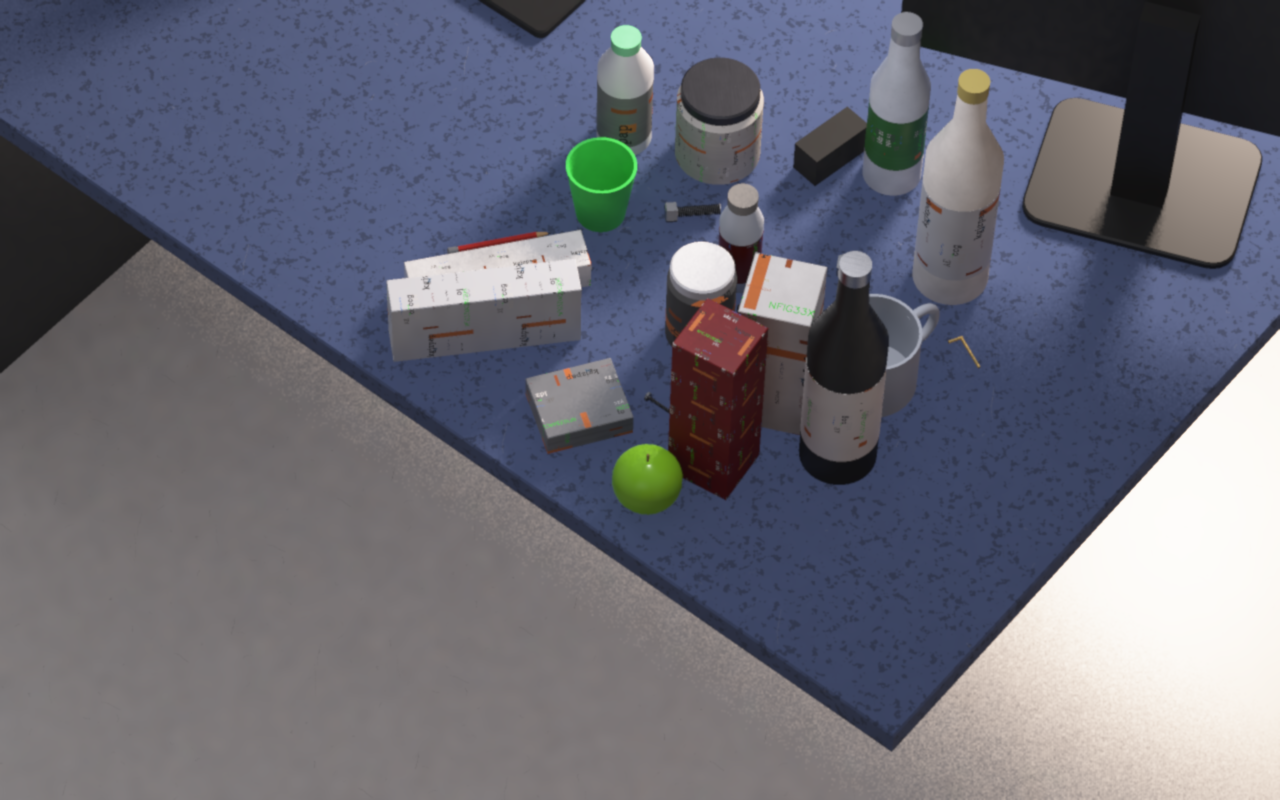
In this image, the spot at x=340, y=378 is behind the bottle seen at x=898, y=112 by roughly 0.87 m.
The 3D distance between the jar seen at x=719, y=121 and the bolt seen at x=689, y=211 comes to 0.10 m.
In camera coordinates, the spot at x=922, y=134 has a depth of 4.38 m.
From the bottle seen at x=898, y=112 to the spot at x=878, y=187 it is 0.12 m.
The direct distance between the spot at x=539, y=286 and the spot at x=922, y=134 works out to 0.43 m.
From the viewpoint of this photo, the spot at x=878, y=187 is 4.43 m away.
